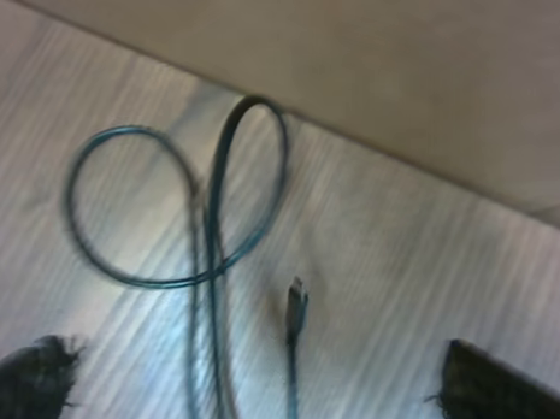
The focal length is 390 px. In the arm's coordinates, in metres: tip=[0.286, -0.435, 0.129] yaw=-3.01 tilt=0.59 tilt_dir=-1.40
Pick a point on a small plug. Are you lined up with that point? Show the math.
Small plug: pixel (298, 294)
Where the gripper would land: (268, 311)
Error right in the picture ≈ 0.016 m
Error up in the picture ≈ 0.010 m
Picture right, in the arm's axes = (cos(yaw), sin(yaw)) = (cos(-3.01), sin(-3.01)) = (-0.991, -0.131)
Picture up, in the arm's axes = (-sin(yaw), cos(yaw)) = (0.131, -0.991)
Move = error right · picture right + error up · picture up = 0.016 · (-0.991, -0.131) + 0.010 · (0.131, -0.991) = (-0.015, -0.012) m
Target = tip + move = (0.286, -0.435) + (-0.015, -0.012) = (0.271, -0.447) m
Distance to move = √((-0.015)² + (-0.012)²) = 0.019 m
Lined up (within 0.02 m)? 0.019 < 0.02, so yes
